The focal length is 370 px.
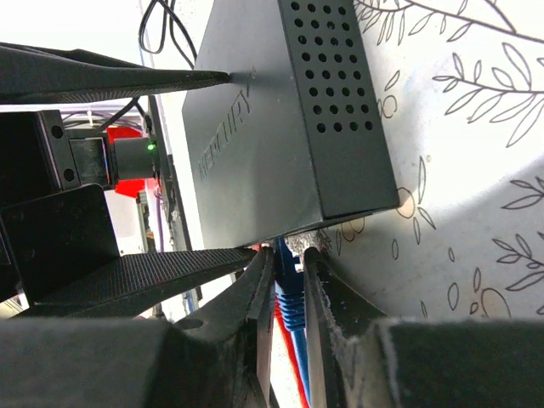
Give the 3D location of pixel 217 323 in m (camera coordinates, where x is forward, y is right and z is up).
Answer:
(0.073, -0.011, -0.024)

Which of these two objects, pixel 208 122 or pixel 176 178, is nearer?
pixel 208 122

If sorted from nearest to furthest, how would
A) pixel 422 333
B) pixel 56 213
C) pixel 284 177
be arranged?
pixel 422 333 < pixel 284 177 < pixel 56 213

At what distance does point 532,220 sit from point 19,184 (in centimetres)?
18.6

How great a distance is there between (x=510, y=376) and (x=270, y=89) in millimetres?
97

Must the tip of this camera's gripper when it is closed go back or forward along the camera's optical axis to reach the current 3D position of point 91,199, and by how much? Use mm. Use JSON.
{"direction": "forward", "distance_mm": 31}

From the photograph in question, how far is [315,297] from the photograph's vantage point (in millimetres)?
91

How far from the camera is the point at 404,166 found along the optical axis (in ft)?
0.316

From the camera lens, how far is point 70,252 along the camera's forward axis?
16.7cm

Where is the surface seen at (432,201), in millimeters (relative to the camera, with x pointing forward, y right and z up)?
(89, 40, 1)

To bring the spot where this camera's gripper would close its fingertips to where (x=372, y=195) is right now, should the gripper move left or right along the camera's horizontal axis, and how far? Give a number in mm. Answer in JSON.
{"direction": "right", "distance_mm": 19}

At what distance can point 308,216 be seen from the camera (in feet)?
0.321

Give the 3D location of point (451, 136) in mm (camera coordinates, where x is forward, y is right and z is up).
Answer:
(81, 41, 15)

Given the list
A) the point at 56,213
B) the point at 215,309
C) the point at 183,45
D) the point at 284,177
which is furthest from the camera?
the point at 183,45

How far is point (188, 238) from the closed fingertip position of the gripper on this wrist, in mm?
337

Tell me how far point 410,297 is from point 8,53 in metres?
0.139

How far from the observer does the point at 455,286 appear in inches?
3.36

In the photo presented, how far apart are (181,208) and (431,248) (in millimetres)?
419

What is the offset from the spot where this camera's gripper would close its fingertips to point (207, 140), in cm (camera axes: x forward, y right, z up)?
(4.1, -4.0, 5.2)

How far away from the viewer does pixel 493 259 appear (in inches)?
2.95

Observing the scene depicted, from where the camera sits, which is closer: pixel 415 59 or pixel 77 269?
pixel 415 59

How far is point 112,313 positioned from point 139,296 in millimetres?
11

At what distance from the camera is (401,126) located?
9.6 centimetres

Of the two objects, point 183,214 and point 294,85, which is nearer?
point 294,85

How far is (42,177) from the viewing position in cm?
17.2

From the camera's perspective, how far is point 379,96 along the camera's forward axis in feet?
0.336

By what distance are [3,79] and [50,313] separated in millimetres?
81
